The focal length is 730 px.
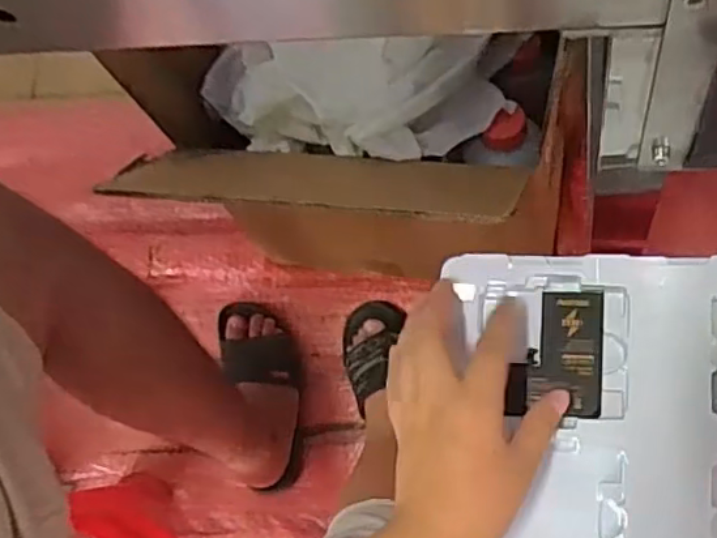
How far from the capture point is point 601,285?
1.407 ft

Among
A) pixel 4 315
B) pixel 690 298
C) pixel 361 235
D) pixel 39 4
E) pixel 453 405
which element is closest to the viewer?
pixel 453 405

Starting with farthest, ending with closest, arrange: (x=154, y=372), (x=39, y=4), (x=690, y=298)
(x=154, y=372)
(x=39, y=4)
(x=690, y=298)

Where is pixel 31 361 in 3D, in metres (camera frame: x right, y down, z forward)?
(-0.227, 0.071, 0.578)

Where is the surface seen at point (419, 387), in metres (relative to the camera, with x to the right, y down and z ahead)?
(0.035, 0.064, 0.393)

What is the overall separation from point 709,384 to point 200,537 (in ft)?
2.575

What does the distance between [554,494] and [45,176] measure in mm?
950

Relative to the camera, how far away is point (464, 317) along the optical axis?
0.441 meters

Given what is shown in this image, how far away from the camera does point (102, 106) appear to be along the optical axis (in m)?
1.340

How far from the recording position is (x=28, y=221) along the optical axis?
618mm

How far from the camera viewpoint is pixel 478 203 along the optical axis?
30.84 inches

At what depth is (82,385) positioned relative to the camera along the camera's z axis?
26.96 inches

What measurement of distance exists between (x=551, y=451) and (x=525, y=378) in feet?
0.154

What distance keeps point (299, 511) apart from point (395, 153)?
48.6 cm

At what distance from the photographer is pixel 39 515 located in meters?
0.527

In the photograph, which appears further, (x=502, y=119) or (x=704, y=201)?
(x=704, y=201)

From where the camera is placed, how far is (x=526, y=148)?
2.493 feet

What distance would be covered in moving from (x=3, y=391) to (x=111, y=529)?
1.108ft

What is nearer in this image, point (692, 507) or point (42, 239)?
point (692, 507)

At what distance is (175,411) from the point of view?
803 mm

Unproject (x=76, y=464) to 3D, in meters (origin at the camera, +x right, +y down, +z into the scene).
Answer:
(-0.375, 0.274, 1.064)

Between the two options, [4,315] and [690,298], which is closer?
[690,298]

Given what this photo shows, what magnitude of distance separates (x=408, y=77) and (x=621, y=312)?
37.4 centimetres
